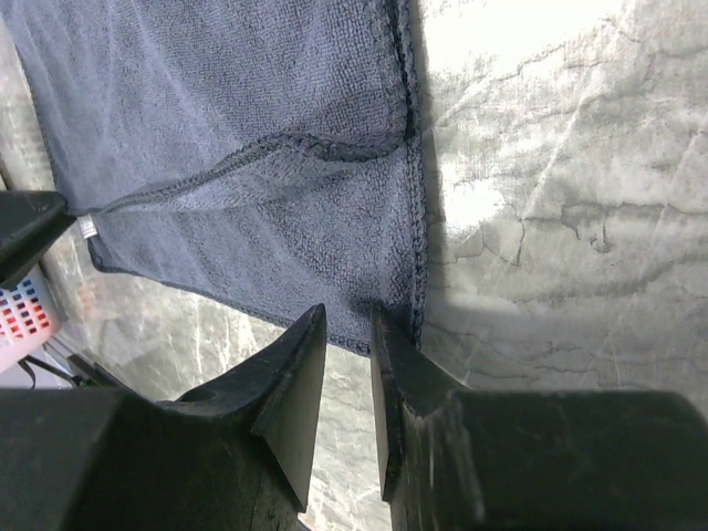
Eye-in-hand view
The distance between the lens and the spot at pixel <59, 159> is 11.5 in.
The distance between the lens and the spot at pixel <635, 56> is 3.2 in.
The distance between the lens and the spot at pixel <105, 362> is 18.2 in.
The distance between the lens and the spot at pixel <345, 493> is 8.4 in.
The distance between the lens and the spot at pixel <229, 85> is 6.0 in.
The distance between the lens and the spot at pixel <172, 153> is 7.7 in.
